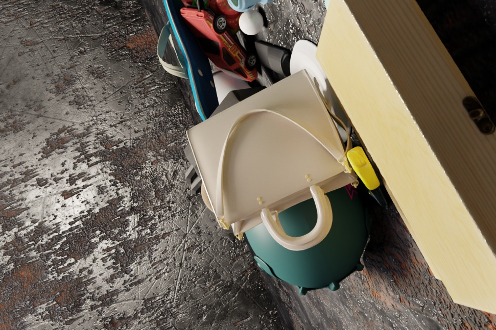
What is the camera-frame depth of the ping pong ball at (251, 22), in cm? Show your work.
Edges: (251, 9), (251, 35)
True span parallel to the image plane ≈ 4.2 cm
Apparent span = 35 - 9 = 26 px
Focal length ≈ 470 px
Depth = focal length * true span / apparent span = 470 * 4.2 / 26 = 75.9 cm
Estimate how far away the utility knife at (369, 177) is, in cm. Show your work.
Edges: (351, 148), (385, 207)
True span parallel to the image plane ≈ 7.9 cm
Apparent span = sqrt((385 - 351)^2 + (207 - 148)^2) = 68 px
Depth = focal length * true span / apparent span = 470 * 7.9 / 68 = 54.6 cm
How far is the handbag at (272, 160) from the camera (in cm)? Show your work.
Edges: (241, 101), (317, 244)
True span parallel to the image plane ≈ 19.7 cm
Apparent span = sqrt((317 - 241)^2 + (244 - 101)^2) = 162 px
Depth = focal length * true span / apparent span = 470 * 19.7 / 162 = 57.2 cm
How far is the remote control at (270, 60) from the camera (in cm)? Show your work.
Edges: (255, 44), (289, 66)
True span parallel to the image plane ≈ 6.8 cm
Apparent span = sqrt((289 - 255)^2 + (66 - 44)^2) = 40 px
Depth = focal length * true span / apparent span = 470 * 6.8 / 40 = 79.9 cm
